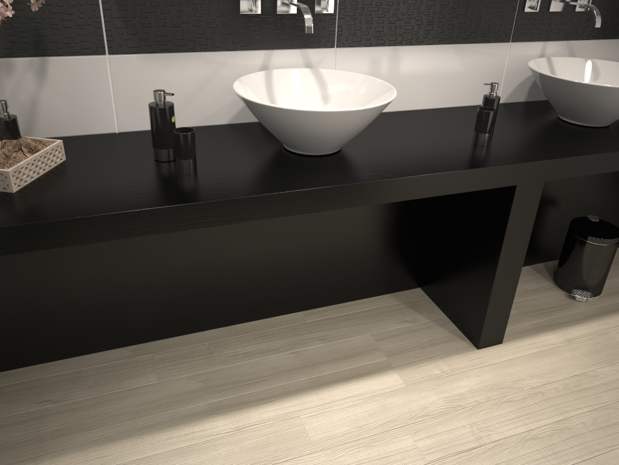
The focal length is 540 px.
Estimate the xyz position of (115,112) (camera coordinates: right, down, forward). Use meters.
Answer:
(-0.71, -0.37, 1.95)

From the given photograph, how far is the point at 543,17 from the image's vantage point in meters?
2.41

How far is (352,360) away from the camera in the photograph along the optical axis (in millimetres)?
2173

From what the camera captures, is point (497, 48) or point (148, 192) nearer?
point (148, 192)

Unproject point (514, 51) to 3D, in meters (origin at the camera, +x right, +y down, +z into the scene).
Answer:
(0.93, -0.74, 2.44)

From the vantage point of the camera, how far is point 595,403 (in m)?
2.02

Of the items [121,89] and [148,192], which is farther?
[121,89]

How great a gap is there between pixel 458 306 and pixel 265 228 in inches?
36.2

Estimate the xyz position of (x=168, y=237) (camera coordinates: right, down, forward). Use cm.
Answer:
(-53, 8, 204)

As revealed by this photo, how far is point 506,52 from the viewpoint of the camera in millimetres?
2428

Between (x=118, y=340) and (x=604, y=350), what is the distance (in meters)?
2.04

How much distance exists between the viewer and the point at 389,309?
248 cm

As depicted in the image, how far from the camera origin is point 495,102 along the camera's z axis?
2.01m

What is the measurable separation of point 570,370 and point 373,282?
35.0 inches

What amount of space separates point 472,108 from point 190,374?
5.50 ft

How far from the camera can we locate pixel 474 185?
72.1 inches

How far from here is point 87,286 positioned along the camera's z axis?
6.59 feet

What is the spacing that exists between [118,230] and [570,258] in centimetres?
211

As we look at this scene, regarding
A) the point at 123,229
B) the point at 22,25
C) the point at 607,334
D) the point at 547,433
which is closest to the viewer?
the point at 123,229

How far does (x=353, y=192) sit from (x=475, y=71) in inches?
44.3

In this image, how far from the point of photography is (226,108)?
6.84 ft

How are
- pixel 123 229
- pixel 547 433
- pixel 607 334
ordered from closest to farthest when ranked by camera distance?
pixel 123 229
pixel 547 433
pixel 607 334

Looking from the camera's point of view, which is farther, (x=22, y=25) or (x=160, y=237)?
(x=160, y=237)
